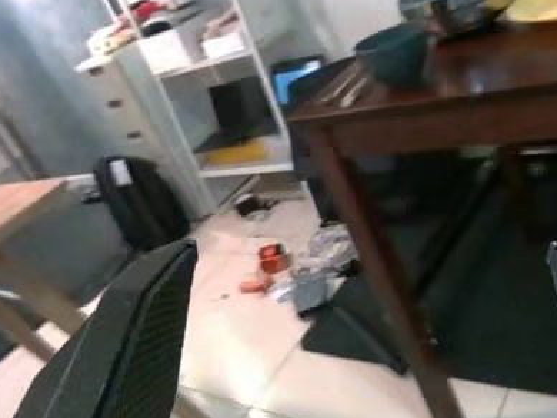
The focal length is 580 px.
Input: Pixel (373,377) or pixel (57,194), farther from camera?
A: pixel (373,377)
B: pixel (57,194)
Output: A
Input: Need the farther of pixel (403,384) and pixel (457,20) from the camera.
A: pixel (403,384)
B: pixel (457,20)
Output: A
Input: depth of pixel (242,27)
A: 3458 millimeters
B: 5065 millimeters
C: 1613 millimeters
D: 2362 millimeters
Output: C
